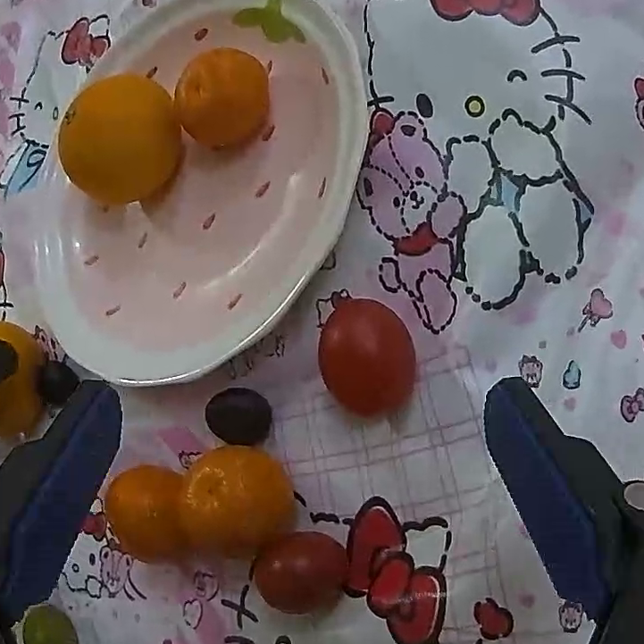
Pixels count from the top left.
If the mandarin at pixel (222,95) were nudged away from the picture's centre line, which way would it travel, left or right? left
Turn the image a quarter turn counterclockwise. Which of the mandarin at pixel (222,95) or the green grape at pixel (48,634) would then be further left? the mandarin
If the red tomato at pixel (367,354) and the dark plum are sorted by x with reverse=False, which ends up last, the dark plum or the red tomato at pixel (367,354)? the red tomato
If columns are counted from the image's left edge, is the dark plum's column number minus the green grape at pixel (48,634)'s positive or negative? positive
Tap the red tomato at pixel (367,354) on its side nearest the mandarin at pixel (222,95). Does it scoot left or right as the camera sees it? right
Scrolling through this picture from its lower end, which of the red tomato at pixel (367,354) or the mandarin at pixel (222,95) do you come across first? the red tomato
